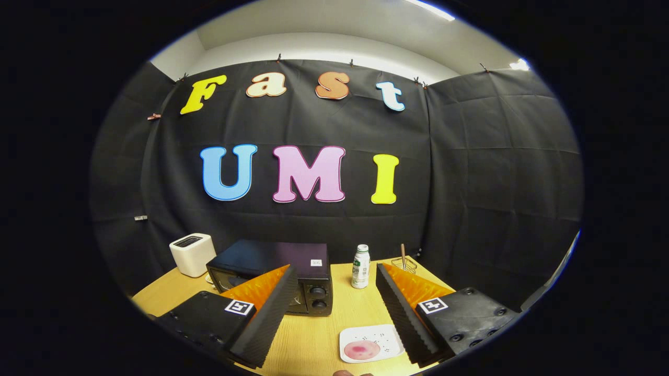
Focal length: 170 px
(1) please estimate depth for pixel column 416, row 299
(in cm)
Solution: 8 cm
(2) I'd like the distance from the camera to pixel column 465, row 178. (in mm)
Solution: 782 mm
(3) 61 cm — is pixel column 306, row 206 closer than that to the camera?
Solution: no
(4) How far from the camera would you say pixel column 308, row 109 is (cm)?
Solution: 83 cm
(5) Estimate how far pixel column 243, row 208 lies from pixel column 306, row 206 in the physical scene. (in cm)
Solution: 33 cm
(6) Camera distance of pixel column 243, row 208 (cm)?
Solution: 77 cm
